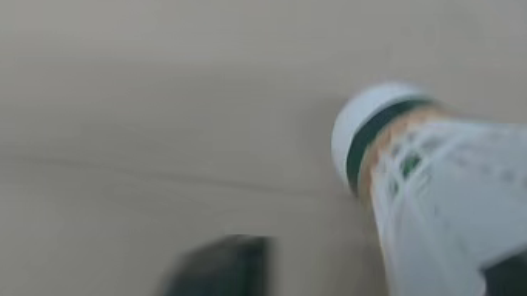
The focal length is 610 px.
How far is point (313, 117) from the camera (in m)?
0.150
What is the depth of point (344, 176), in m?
0.130
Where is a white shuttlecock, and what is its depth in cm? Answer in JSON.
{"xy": [439, 174], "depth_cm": 10.5}
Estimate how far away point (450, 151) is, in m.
0.109
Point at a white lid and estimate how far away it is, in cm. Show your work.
Position in the image: (375, 97)
Edge pixels: (332, 157), (400, 83)
Size in pixels = √((400 − 332)² + (157 − 83)²) = 100 px
Physical size ≈ 2.2 cm
Depth = focal length × physical size / size in pixels = 610 × 2.2 / 100 = 13.4 cm
